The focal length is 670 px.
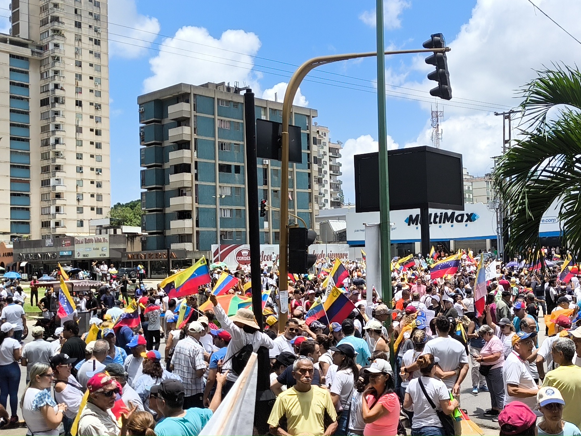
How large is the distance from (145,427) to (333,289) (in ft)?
25.8

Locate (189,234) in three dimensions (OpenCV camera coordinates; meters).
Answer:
(-10.45, 1.72, 68.17)

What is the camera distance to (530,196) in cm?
833

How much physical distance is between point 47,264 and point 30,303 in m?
43.5

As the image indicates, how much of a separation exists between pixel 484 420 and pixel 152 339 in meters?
8.84

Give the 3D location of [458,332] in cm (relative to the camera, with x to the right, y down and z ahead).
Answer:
(248, 168, 988)

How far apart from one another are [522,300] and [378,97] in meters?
5.99

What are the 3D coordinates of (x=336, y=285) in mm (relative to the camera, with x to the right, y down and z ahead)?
(1292, 1884, 18700)

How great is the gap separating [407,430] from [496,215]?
40.8 metres

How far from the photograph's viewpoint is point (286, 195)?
9.52 m

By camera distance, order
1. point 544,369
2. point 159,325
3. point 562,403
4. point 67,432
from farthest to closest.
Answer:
1. point 159,325
2. point 544,369
3. point 67,432
4. point 562,403

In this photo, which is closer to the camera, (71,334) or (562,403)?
(562,403)

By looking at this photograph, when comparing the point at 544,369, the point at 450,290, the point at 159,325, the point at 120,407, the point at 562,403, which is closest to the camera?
the point at 562,403

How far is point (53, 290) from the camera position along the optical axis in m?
26.2

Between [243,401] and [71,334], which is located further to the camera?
[71,334]

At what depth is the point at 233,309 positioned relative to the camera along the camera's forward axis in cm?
1359

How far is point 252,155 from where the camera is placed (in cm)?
855

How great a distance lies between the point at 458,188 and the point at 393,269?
20.8 feet

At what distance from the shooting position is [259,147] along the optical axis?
924 cm

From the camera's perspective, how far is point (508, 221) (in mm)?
8605

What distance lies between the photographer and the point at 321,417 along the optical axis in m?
5.91

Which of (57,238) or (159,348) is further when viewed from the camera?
(57,238)

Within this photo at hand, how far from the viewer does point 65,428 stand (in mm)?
6735
